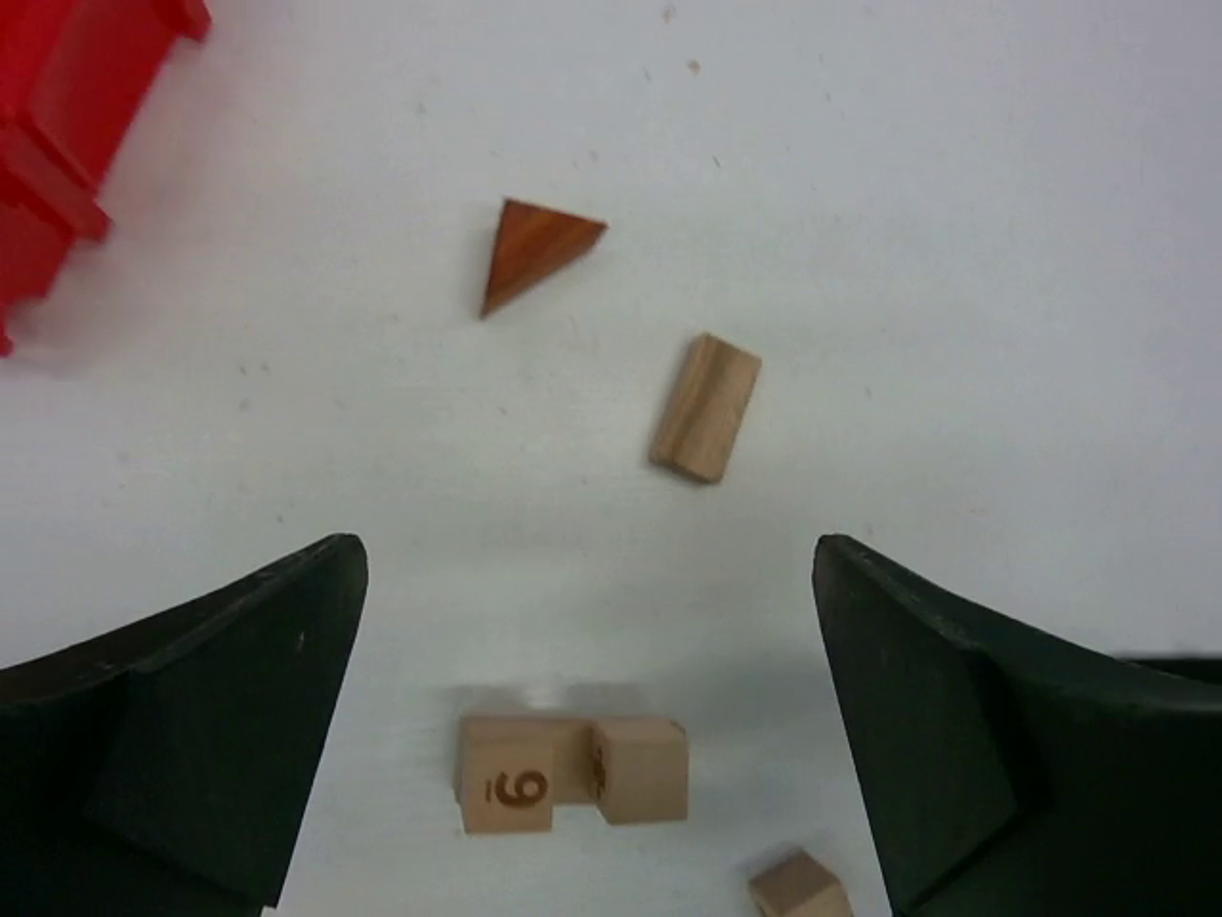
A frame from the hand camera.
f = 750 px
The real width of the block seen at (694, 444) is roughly 3.2 centimeters.
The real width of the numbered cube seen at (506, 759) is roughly 3.2 centimeters.
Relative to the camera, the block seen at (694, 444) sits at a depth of 31.5 centimeters.
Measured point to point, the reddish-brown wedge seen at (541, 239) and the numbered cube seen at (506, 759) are 19.1 centimeters apart.
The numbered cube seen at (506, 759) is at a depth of 25.3 centimeters.
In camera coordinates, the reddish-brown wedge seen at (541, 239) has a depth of 28.8 centimeters.
